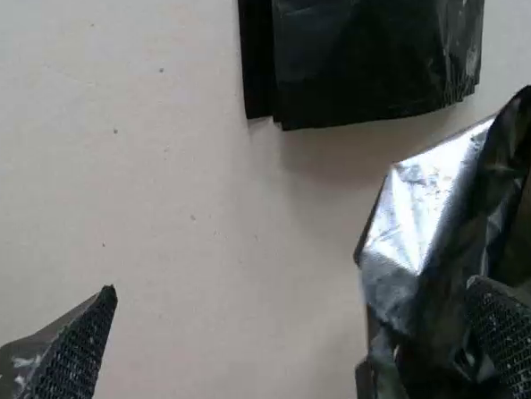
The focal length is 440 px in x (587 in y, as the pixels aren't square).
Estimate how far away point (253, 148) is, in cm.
54.0
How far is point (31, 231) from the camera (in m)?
0.51
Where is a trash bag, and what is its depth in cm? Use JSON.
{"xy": [362, 22], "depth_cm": 45.0}
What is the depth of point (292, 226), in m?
0.58
